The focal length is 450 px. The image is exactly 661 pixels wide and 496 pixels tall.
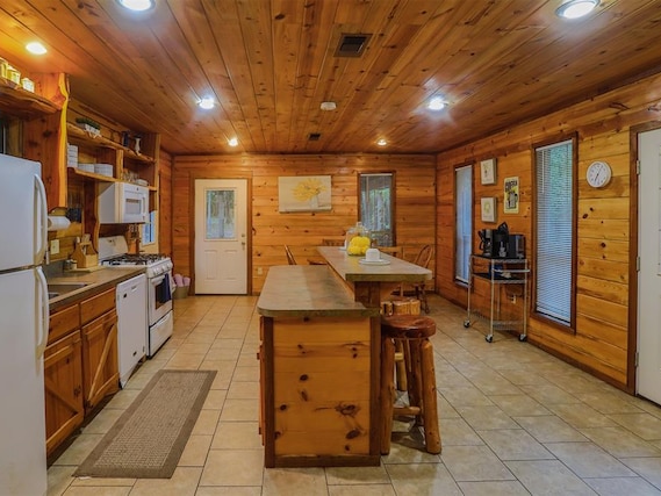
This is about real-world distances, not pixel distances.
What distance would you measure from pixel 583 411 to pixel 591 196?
1.72 meters

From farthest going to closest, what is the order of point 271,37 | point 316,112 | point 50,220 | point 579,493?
point 316,112
point 50,220
point 271,37
point 579,493

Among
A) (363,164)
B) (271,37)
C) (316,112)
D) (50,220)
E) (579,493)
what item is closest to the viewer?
(579,493)

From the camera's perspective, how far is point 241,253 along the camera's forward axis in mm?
7329

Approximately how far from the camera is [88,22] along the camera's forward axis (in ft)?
7.68

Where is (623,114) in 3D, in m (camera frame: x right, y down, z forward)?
(2.18, -0.99, 3.27)

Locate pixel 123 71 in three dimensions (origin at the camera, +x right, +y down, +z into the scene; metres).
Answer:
(-1.41, -1.21, 3.11)

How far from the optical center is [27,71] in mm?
3105

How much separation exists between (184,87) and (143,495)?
9.12 feet

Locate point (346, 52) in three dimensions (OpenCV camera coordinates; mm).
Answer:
(104, -1220, 2797)

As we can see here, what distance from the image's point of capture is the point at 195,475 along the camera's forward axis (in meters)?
2.30

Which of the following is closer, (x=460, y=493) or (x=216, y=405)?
(x=460, y=493)

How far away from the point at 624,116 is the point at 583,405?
2121mm

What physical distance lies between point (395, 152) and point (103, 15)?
538 centimetres

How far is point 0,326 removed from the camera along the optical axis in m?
1.76

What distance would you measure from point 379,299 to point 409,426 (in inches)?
39.0

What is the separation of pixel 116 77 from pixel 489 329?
433cm

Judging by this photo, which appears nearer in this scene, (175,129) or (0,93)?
(0,93)

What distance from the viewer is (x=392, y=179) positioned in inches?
290

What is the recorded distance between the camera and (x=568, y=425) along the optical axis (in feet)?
9.07

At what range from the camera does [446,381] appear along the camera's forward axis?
11.6 ft

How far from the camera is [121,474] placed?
90.9 inches
